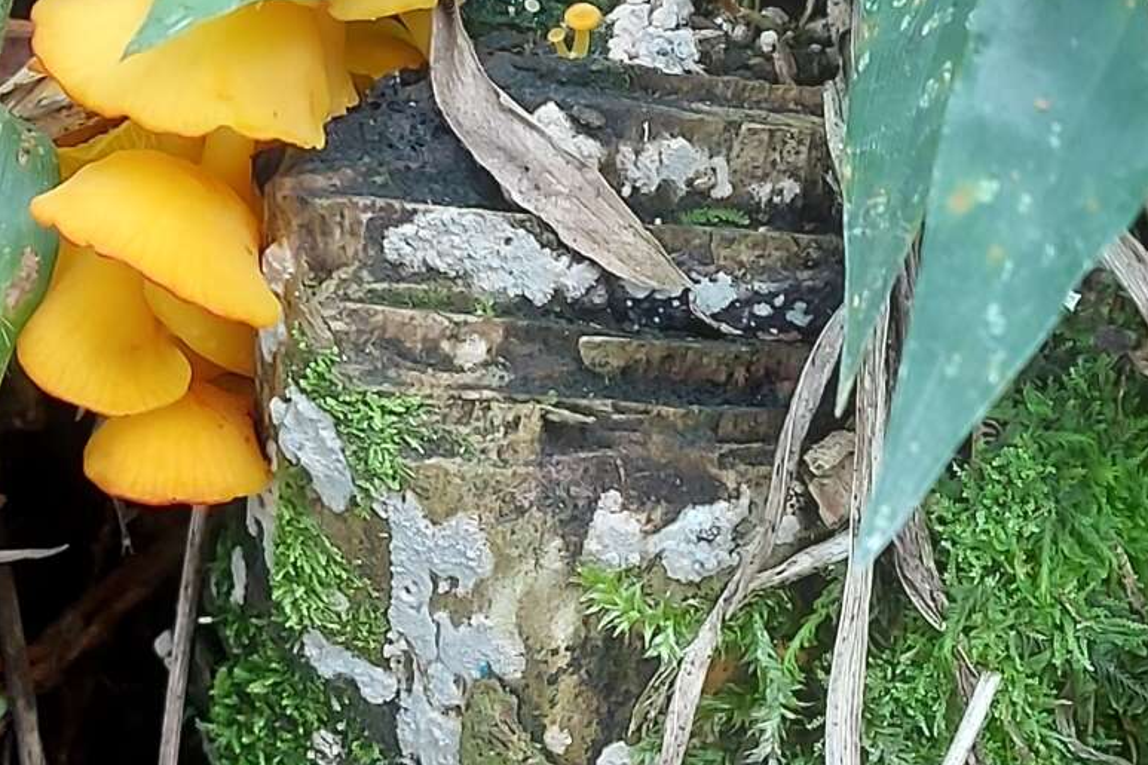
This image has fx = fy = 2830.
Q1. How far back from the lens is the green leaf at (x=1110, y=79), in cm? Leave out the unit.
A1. 16

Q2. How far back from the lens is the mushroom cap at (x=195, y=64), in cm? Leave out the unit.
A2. 20

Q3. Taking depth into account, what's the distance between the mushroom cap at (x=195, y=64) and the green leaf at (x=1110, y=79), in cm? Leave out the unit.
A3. 7

